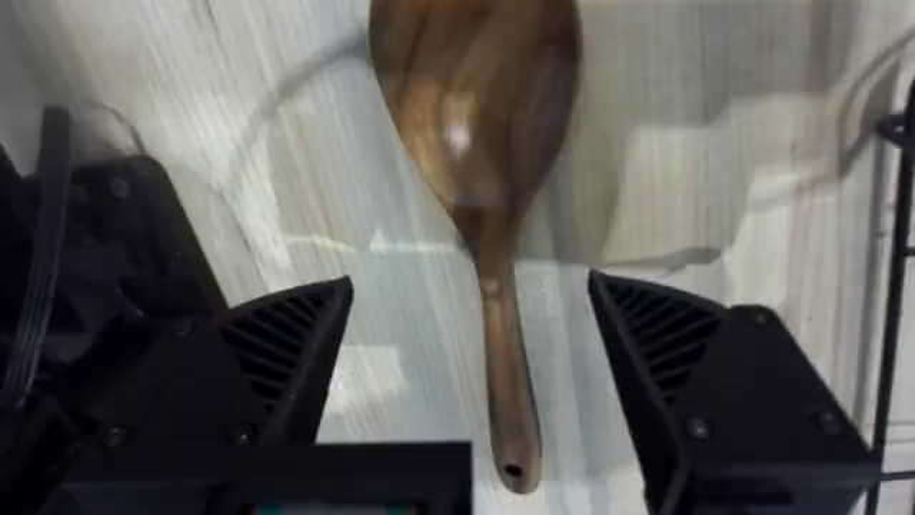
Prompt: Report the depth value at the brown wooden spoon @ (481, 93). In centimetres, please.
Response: 16.8 cm, roughly.

